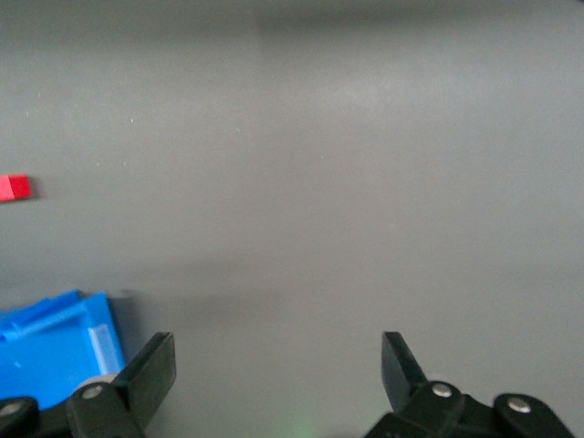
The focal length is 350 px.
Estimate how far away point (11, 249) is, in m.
0.603
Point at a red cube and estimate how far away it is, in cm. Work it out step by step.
Location: (15, 188)
Endpoints: (15, 175), (16, 200)
Apparent span = sqrt((16 - 15)^2 + (200 - 175)^2) = 25 px
Actual span ≈ 4.0 cm
Distance = focal length * actual span / apparent span = 350 * 4.0 / 25 = 56.0 cm
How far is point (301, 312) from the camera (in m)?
0.625
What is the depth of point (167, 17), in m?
0.531
